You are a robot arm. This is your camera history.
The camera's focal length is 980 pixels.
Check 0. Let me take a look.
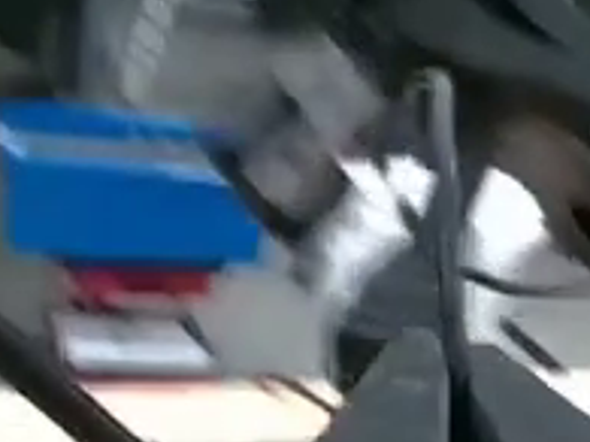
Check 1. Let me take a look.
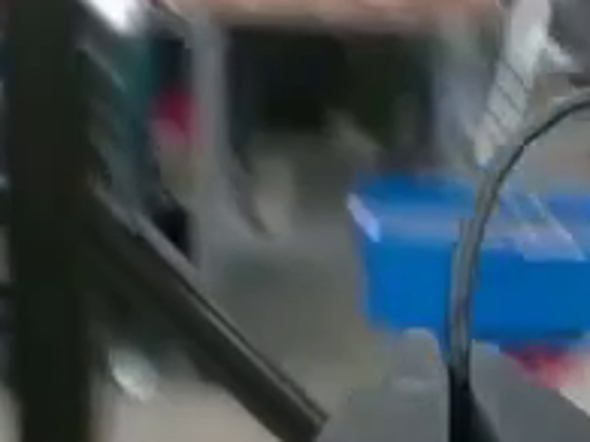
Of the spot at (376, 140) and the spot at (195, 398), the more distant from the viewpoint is the spot at (376, 140).
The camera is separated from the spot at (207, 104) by 231.6 centimetres.
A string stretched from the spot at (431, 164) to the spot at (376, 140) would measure 28.3 centimetres.
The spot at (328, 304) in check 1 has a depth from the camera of 296.4 centimetres.
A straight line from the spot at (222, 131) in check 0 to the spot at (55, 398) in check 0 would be 28.5 centimetres long.
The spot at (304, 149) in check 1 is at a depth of 340.2 centimetres.
